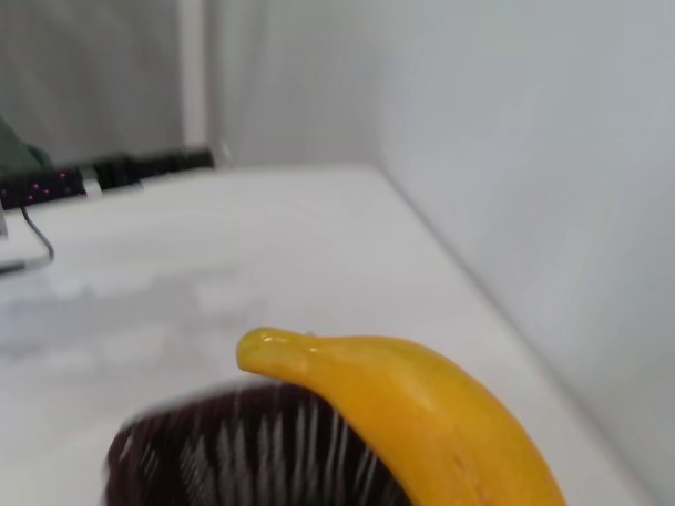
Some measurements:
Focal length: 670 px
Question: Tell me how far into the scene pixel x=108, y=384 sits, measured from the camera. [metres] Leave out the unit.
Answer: 0.42

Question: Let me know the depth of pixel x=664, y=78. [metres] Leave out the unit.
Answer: 0.36

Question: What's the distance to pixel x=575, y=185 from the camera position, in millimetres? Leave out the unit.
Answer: 438

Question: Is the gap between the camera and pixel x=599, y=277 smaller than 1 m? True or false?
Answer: true

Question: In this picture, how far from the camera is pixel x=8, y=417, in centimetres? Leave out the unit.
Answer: 39

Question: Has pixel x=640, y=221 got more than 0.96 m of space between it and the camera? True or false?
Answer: false

